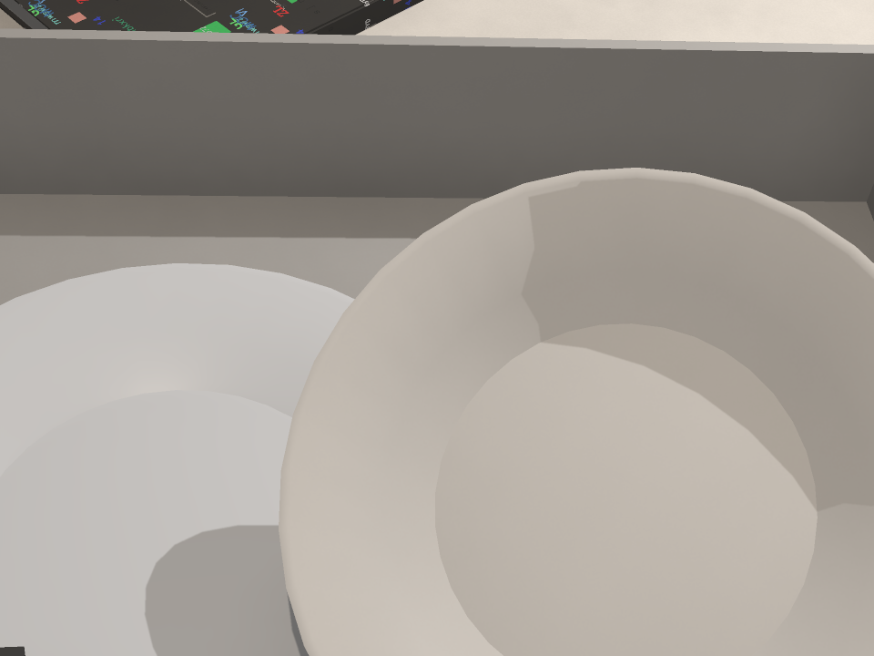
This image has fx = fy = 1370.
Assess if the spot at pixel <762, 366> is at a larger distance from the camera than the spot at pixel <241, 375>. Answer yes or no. no
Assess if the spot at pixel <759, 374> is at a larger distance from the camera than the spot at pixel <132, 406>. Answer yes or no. no
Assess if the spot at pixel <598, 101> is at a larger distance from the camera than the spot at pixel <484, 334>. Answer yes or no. yes
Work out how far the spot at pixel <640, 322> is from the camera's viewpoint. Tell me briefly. Roughly 15.6 in from the viewpoint.
